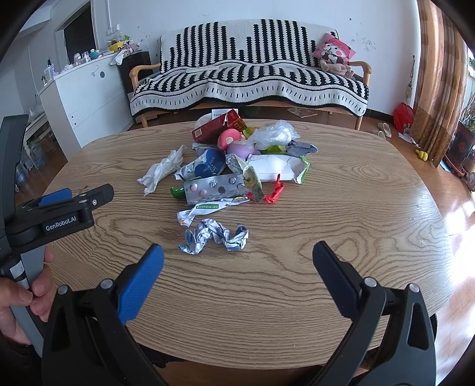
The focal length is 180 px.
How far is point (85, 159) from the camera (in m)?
0.462
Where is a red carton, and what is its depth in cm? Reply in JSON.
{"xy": [218, 126], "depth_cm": 29.7}
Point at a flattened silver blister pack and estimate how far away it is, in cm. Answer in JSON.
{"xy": [213, 187], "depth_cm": 27.3}
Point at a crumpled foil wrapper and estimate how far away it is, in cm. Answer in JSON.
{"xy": [213, 235], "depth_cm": 22.7}
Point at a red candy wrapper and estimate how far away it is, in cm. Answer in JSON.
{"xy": [274, 194], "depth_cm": 28.8}
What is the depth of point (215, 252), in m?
0.237
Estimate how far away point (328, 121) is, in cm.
145.1
